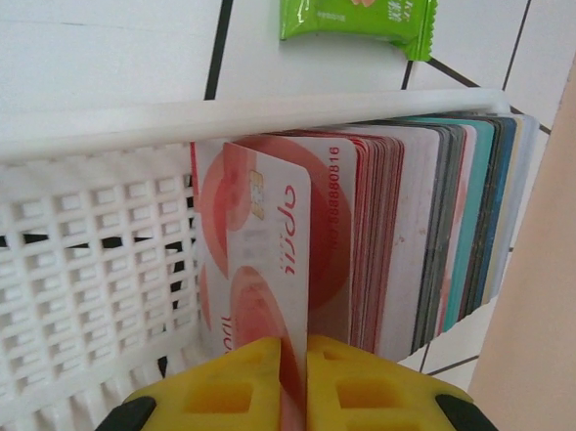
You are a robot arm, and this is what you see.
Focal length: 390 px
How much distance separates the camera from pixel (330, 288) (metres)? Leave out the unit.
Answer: 0.101
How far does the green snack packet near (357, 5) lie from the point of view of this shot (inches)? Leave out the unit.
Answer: 5.4
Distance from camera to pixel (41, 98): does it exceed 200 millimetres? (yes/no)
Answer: no
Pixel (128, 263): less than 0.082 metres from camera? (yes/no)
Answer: no
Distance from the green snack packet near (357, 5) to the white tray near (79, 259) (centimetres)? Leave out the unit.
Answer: 12.6
